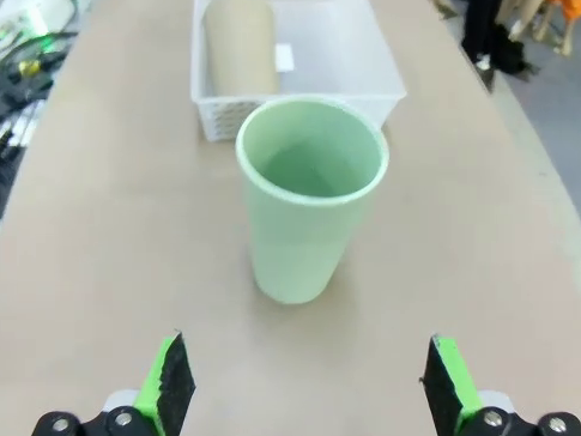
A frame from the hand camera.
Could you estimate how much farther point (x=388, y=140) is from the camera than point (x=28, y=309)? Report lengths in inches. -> approximately 5.8 inches
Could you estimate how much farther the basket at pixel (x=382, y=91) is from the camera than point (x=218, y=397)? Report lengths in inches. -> approximately 5.7 inches
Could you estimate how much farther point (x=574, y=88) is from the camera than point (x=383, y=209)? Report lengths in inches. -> approximately 68.7 inches
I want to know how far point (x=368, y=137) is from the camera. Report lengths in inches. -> approximately 10.2 inches
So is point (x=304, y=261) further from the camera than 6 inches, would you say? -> yep
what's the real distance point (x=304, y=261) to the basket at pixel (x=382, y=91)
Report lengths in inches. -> approximately 10.2 inches
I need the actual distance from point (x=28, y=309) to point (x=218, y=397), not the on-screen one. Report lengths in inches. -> approximately 7.4 inches
